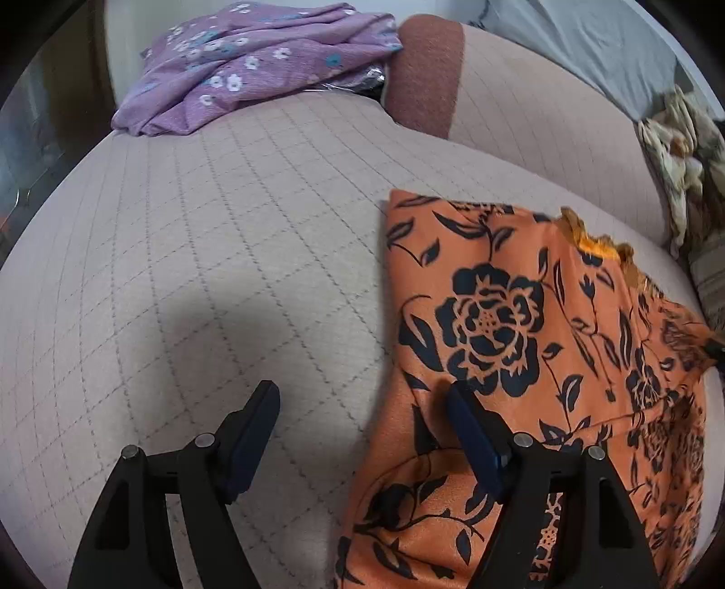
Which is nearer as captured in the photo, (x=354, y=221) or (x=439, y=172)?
(x=354, y=221)

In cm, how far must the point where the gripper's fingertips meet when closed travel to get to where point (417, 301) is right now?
5.2

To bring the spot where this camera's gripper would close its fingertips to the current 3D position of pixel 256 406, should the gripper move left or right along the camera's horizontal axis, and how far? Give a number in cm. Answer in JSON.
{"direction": "left", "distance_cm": 4.0}

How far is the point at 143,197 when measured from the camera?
21.3 centimetres

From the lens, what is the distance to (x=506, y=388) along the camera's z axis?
0.417 feet

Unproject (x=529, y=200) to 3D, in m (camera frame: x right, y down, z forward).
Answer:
(0.224, -0.152, 0.306)

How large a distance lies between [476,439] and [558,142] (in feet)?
1.737

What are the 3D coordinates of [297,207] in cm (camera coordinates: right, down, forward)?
(-5.6, -8.9, 22.0)

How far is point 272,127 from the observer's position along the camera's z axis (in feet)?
1.009

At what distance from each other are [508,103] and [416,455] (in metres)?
0.511

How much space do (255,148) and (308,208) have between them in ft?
0.470

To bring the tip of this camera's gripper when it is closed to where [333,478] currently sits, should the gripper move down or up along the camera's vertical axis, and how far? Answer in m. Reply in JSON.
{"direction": "down", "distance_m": 0.048}

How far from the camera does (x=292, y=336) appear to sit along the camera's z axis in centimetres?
16.0

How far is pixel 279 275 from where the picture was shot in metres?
0.181

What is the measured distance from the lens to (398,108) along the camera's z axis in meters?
0.357

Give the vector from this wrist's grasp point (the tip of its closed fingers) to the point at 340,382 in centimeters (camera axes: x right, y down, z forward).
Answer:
(-1.2, 0.3, 1.9)

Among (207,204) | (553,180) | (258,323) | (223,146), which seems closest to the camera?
(258,323)

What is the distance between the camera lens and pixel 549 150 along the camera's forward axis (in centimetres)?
34.7

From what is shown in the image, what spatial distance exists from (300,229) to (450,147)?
28.9 cm

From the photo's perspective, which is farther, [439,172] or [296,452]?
[439,172]

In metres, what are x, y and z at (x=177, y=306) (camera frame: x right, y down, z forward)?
(-0.125, -0.004, 0.157)

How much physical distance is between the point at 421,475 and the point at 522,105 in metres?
0.531

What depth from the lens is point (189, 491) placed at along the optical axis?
51 mm

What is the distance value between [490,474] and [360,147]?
34.0cm

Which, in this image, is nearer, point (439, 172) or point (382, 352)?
point (382, 352)

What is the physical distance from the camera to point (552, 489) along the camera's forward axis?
58mm

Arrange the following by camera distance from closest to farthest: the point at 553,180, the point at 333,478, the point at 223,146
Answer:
the point at 333,478 < the point at 223,146 < the point at 553,180
